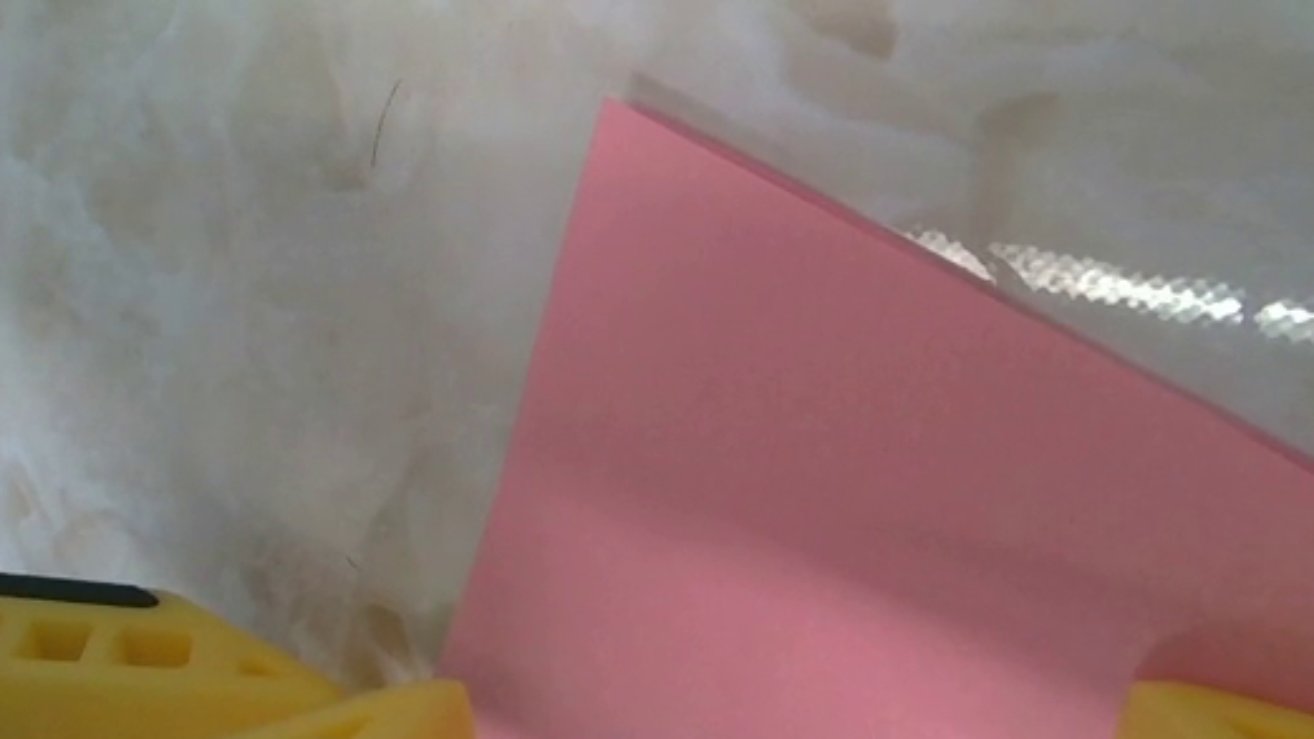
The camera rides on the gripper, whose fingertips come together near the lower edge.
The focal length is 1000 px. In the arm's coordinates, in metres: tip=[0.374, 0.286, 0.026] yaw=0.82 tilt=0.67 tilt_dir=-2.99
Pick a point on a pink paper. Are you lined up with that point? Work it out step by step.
Pink paper: pixel (841, 551)
Spot straight below the gripper: (878, 673)
Error right in the picture ≈ -0.004 m
Error up in the picture ≈ 0.014 m
Picture right, in the arm's axes = (cos(yaw), sin(yaw)) = (cos(0.82), sin(0.82)) = (0.682, 0.731)
Picture up, in the arm's axes = (-sin(yaw), cos(yaw)) = (-0.731, 0.682)
Move = error right × picture right + error up × picture up = -0.004 × (0.682, 0.731) + 0.014 × (-0.731, 0.682) = (-0.013, 0.007) m
Target = tip + move = (0.374, 0.286) + (-0.013, 0.007) = (0.361, 0.293) m
Length of the move = √((-0.013)² + 0.007²) = 0.015 m
Lined up (within 0.02 m)? 0.015 < 0.02, so yes
